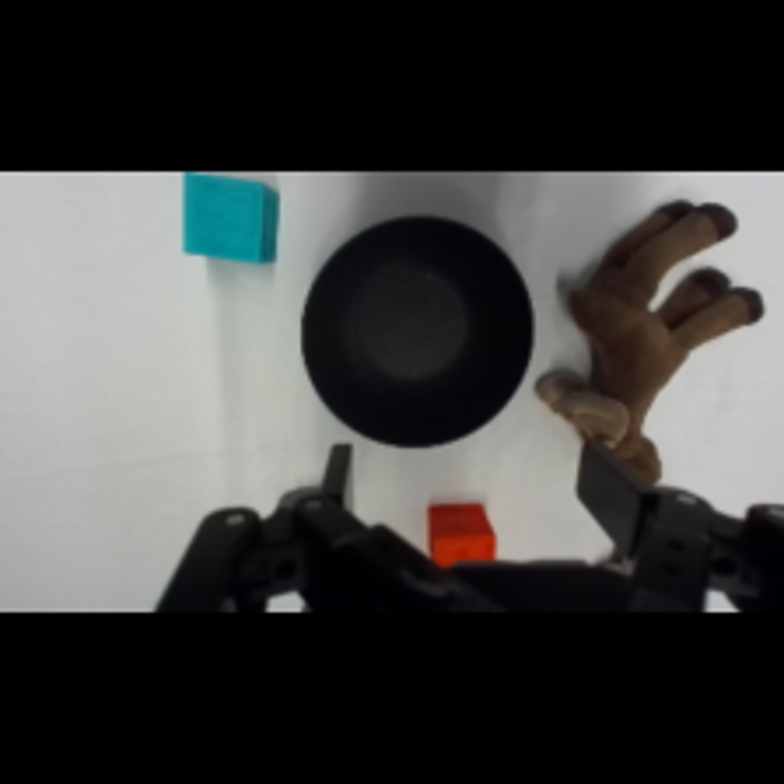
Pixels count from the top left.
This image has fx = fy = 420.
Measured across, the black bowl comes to 7 inches.
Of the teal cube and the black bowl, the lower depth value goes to the teal cube.
